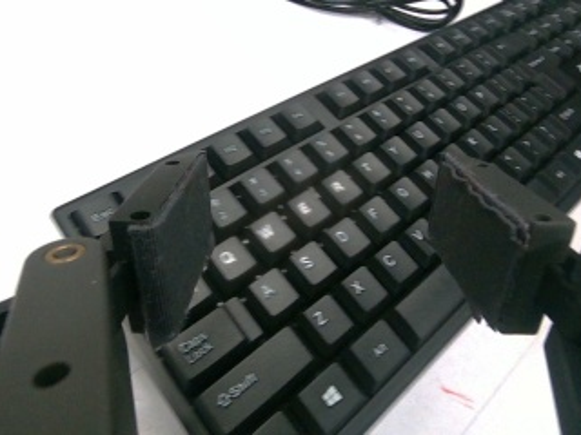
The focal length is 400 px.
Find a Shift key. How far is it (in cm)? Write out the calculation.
Pixel: (238, 401)
Endpoints: (239, 365), (274, 407)
Size in pixels = √((274 − 239)² + (407 − 365)²) = 55 px
Physical size ≈ 1.7 cm
Distance from the camera = focal length × physical size ÷ size in pixels = 400 × 1.7 ÷ 55 = 12.4 cm
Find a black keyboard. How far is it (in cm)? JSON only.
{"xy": [532, 87], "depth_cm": 23.2}
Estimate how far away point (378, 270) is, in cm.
15.4
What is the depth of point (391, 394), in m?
0.136
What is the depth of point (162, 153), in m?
0.183
